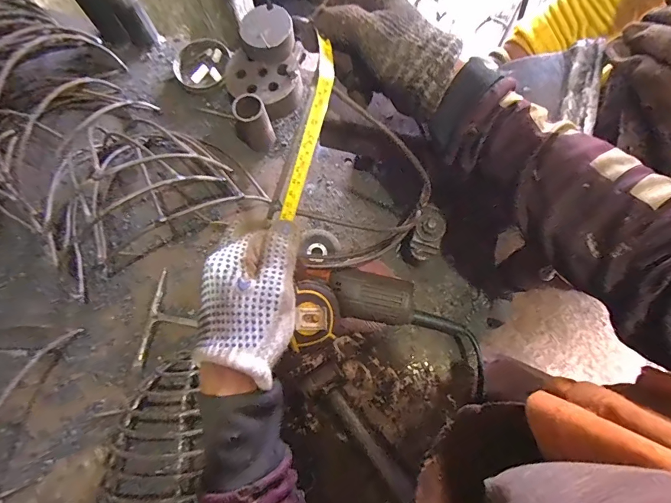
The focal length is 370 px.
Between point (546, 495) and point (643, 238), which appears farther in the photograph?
point (643, 238)

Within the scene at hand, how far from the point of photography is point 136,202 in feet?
1.804

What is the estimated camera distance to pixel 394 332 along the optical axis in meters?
0.488

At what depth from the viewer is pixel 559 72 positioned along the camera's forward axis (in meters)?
0.342

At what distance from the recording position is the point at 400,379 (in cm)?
47.5

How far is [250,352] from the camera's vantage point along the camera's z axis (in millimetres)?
261

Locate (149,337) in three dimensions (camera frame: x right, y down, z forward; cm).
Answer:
(-24.2, 11.3, 48.8)

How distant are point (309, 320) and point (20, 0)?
1.893 ft

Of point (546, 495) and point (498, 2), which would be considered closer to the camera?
point (546, 495)

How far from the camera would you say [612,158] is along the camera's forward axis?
26.6 cm

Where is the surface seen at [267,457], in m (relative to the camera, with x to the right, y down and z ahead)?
(-0.048, 0.147, 0.266)

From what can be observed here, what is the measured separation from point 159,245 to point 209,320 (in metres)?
0.307

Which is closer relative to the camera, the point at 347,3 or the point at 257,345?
the point at 257,345

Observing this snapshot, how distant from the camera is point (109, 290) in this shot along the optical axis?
512mm

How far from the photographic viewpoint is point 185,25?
1108 millimetres

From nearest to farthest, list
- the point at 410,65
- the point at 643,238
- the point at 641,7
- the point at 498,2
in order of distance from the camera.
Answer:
the point at 643,238
the point at 410,65
the point at 641,7
the point at 498,2

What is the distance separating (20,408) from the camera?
0.471 metres

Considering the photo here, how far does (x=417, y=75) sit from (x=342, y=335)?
0.321m

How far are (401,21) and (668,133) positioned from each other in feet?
0.773

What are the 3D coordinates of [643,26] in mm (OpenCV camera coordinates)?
(257, -187, 312)

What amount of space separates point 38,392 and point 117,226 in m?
0.233

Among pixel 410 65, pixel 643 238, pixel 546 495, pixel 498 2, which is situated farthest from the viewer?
pixel 498 2

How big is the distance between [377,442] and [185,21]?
1.225m
